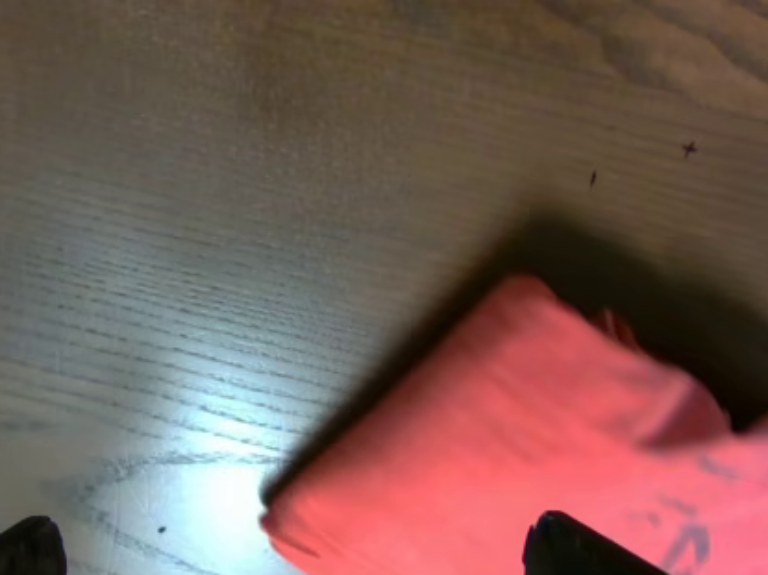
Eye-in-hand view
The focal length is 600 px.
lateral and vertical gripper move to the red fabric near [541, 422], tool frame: right 10 cm, then down 7 cm
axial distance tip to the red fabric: 13 cm
